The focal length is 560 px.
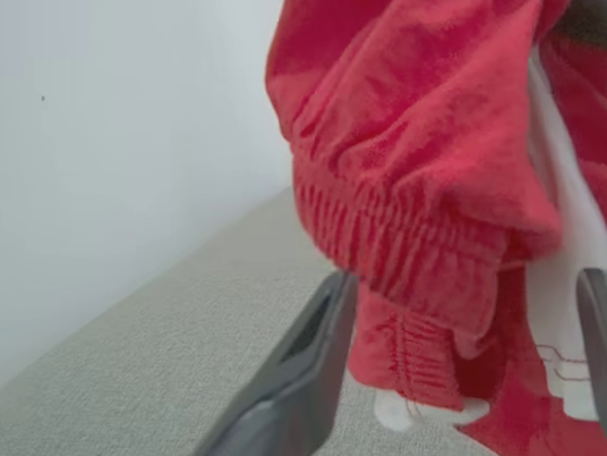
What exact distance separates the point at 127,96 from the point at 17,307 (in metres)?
0.324

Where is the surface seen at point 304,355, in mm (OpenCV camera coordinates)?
(0, 21, 92)

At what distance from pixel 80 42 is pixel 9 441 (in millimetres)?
515

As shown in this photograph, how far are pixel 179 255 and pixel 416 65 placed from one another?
0.824 meters

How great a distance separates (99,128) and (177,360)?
1.404ft

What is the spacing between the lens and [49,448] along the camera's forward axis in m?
0.421

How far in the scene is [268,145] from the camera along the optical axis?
117.3 centimetres

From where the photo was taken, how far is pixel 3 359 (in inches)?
25.52

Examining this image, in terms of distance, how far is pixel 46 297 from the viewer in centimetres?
70.6

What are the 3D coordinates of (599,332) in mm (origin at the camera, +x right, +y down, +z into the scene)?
(50, 18, 85)

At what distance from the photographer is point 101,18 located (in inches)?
32.12

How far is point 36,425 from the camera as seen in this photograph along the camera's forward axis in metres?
0.445

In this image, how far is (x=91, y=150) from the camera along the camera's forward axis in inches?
30.99

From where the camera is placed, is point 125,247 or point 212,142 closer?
point 125,247

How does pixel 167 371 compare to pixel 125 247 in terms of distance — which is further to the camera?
pixel 125 247

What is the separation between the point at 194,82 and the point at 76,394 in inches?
24.44

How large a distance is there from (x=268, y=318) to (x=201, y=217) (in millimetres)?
491

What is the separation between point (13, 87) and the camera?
69.3cm

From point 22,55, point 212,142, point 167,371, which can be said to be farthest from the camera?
point 212,142

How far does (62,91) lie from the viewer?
756 mm

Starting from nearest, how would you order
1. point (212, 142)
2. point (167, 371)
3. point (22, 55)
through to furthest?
point (167, 371) → point (22, 55) → point (212, 142)

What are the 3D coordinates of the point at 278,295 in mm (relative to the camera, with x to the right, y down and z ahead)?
(-22, 65, 550)
